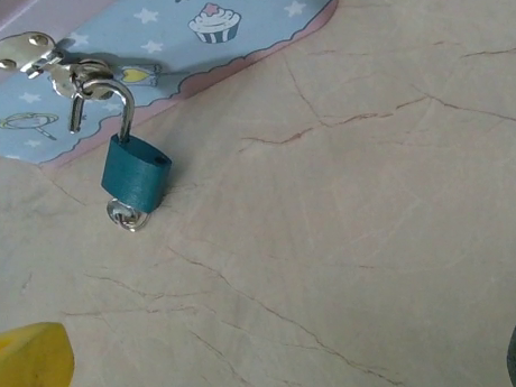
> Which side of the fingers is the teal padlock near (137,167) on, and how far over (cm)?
It comes to 5.7 centimetres left.
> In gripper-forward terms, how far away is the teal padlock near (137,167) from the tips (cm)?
That'd be 8.2 centimetres.
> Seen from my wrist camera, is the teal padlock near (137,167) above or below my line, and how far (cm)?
0.3 centimetres up in the wrist view.
